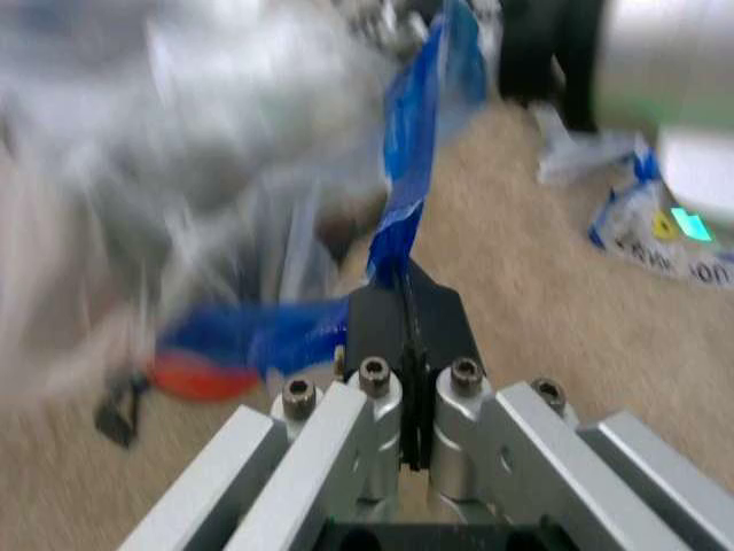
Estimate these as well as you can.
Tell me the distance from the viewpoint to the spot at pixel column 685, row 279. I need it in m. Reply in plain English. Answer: The spot at pixel column 685, row 279 lies at roughly 0.690 meters from the camera.
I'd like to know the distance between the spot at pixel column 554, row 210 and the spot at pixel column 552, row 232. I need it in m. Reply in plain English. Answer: The spot at pixel column 554, row 210 and the spot at pixel column 552, row 232 sit about 0.051 meters from each other.
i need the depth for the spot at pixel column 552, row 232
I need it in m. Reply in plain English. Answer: Measured from the camera, the spot at pixel column 552, row 232 is 0.719 meters away.
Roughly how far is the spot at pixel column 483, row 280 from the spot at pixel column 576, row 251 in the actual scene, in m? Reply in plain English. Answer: A straight line from the spot at pixel column 483, row 280 to the spot at pixel column 576, row 251 would be 0.202 meters long.
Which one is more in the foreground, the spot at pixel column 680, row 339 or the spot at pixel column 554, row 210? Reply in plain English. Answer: Measured from the camera, the closer of the spot at pixel column 680, row 339 and the spot at pixel column 554, row 210 is the spot at pixel column 680, row 339.
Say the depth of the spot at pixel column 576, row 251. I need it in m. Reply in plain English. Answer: The spot at pixel column 576, row 251 sits 0.699 meters from the camera.
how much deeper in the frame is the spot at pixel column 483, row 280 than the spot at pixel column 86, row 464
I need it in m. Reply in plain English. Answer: From the camera, the spot at pixel column 483, row 280 is more distant than the spot at pixel column 86, row 464 by 0.206 meters.
